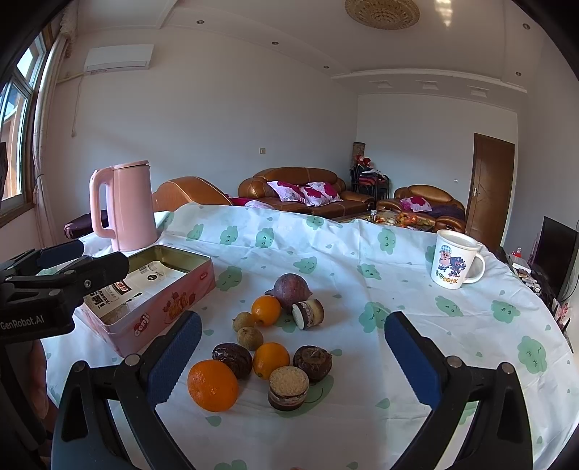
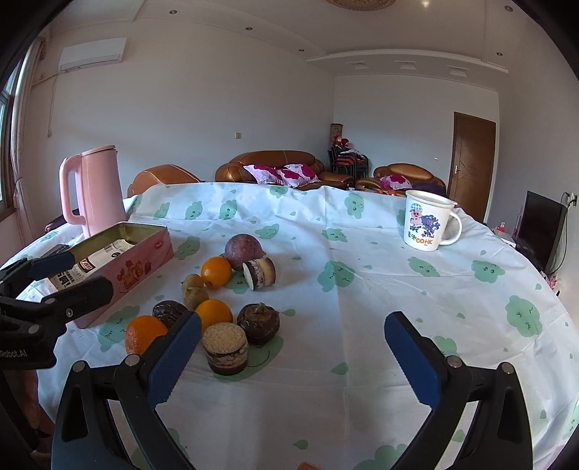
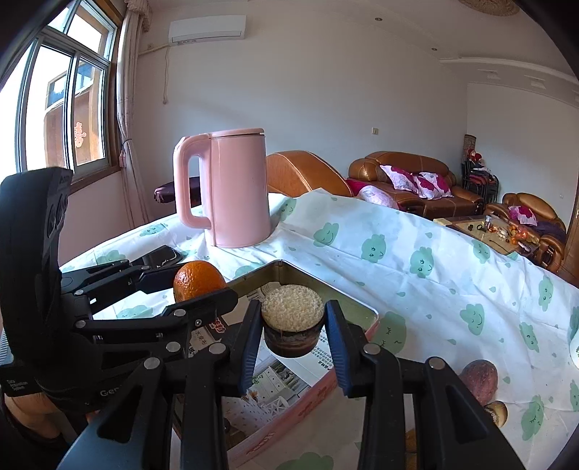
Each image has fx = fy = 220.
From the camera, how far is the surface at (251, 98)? The depth is 74.9 in.
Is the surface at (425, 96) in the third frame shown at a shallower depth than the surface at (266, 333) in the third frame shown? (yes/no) No.
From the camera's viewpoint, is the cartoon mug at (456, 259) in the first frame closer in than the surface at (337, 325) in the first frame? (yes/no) No.
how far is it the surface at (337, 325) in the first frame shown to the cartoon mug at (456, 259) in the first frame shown That's roughly 10.3 in.
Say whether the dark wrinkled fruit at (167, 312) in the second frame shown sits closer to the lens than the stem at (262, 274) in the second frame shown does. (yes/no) Yes.
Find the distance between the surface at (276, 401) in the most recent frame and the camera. Around 6.3 in.
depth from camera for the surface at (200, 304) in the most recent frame 4.8 in from the camera.
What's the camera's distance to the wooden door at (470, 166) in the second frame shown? Estimated at 112.4 in.
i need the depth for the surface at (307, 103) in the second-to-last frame Its depth is about 139.5 in.
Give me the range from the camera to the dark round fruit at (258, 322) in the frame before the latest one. The depth is 6.9 in.
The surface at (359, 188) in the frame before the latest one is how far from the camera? I'd estimate 130.3 in.
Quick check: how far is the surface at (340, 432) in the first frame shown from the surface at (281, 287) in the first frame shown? approx 7.3 in
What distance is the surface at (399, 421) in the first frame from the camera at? Around 5.3 in.
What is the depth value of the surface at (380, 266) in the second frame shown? Approximately 11.8 in.
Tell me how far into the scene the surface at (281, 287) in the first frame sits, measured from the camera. About 11.0 in from the camera.
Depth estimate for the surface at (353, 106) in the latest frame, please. It's roughly 89.0 in from the lens.
